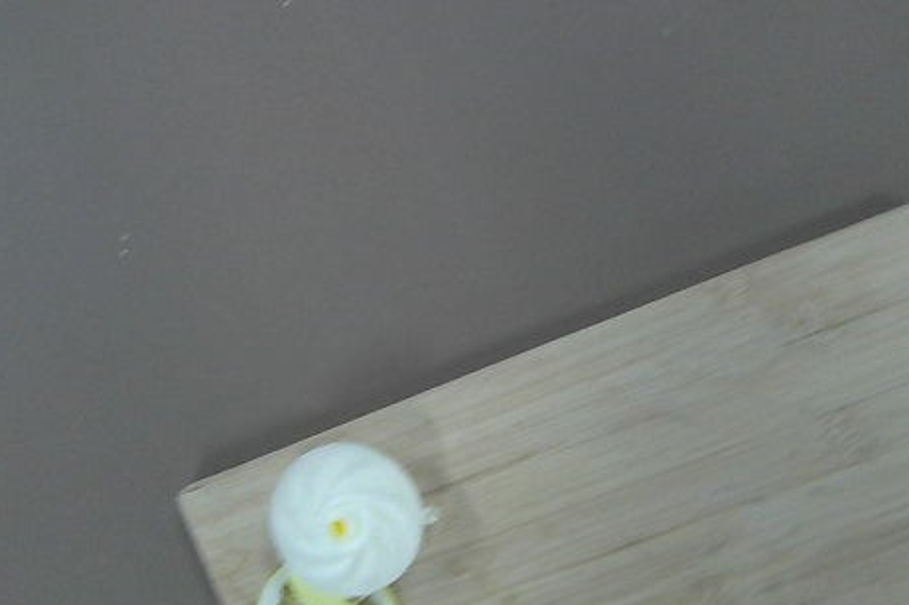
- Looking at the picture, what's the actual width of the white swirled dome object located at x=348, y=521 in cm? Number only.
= 5.8
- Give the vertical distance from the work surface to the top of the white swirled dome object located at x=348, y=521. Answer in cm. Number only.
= 5.5
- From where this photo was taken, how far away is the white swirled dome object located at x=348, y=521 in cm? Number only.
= 33.8
